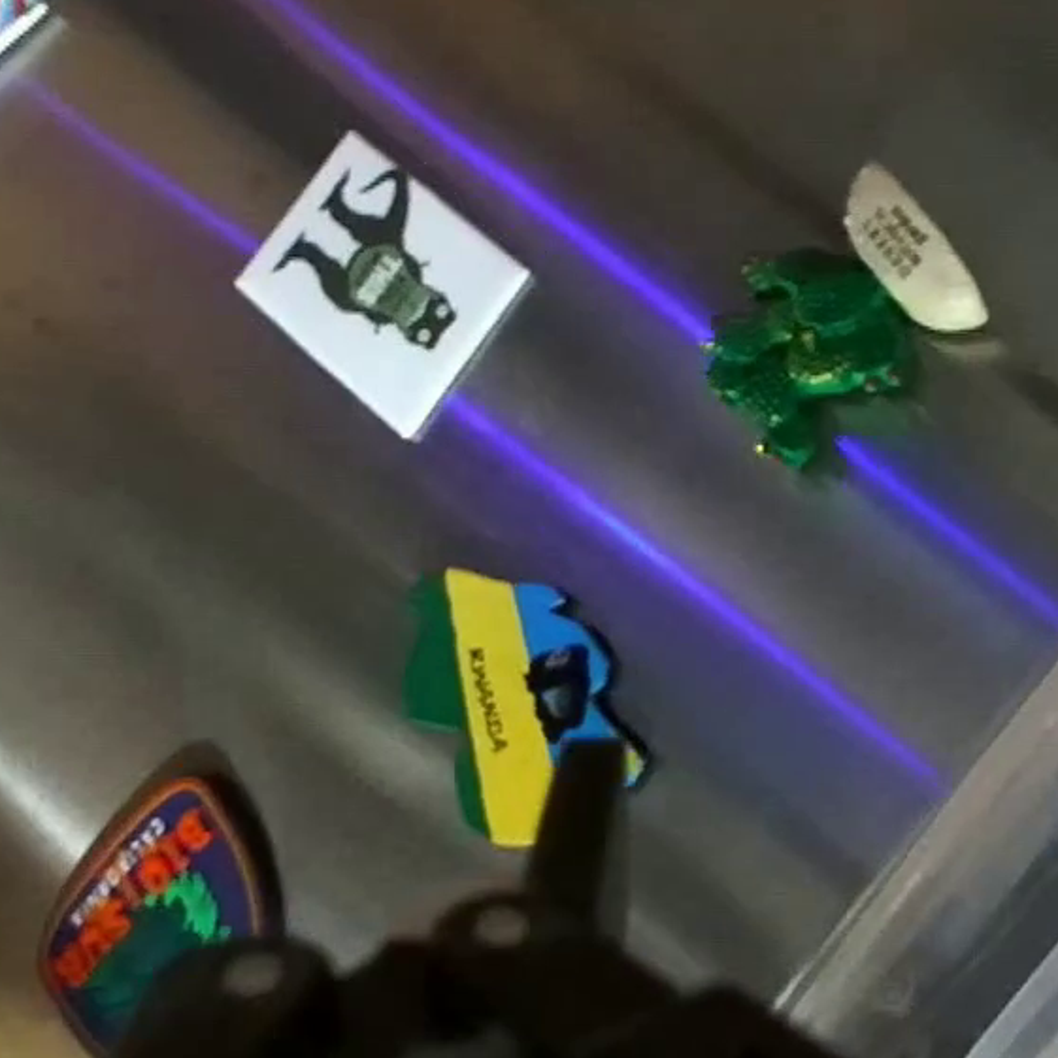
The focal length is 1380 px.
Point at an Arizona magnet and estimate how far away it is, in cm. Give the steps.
Position in the image: (387, 285)
Edge pixels: (319, 363), (446, 204)
Apparent size = sqrt((446 - 319)**2 + (363 - 204)**2) = 203 px
Real size ~ 5.4 cm
Depth = focal length * real size / apparent size = 1380 * 5.4 / 203 = 36.7 cm
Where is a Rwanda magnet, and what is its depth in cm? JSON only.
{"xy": [504, 662], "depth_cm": 33.1}
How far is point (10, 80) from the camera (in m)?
0.424
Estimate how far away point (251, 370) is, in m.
0.377
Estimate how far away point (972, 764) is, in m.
0.294
